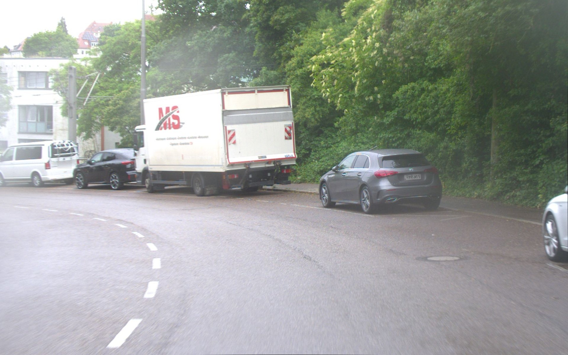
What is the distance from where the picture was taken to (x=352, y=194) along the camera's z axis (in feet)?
75.4

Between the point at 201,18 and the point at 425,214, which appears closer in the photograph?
the point at 425,214

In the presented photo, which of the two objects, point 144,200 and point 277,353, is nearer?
point 277,353

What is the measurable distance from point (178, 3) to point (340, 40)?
24957 millimetres

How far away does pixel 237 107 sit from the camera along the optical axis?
31.3 m

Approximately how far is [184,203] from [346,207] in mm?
6624

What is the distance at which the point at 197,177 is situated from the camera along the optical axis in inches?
1364

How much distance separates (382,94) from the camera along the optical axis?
30625 millimetres

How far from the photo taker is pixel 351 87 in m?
31.9

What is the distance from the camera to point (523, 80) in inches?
956

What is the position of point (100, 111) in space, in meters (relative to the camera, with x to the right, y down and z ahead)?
(-12.26, -4.17, 68.53)

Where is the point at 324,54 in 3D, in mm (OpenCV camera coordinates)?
(1335, -3759, 32215)

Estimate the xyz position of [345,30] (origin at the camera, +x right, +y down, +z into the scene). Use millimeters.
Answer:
(2282, -5145, 36522)

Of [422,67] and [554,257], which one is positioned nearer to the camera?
[554,257]

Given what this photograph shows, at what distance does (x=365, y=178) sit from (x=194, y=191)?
12.5m

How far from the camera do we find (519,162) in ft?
83.0

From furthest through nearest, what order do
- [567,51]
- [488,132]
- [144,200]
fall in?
1. [144,200]
2. [488,132]
3. [567,51]

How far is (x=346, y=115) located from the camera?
123ft

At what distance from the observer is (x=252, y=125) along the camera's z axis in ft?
103

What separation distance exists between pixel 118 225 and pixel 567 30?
10.6 meters

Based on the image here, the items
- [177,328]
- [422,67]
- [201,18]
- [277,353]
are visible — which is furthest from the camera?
[201,18]

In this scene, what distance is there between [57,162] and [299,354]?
37936 mm

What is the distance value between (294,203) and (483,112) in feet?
18.4
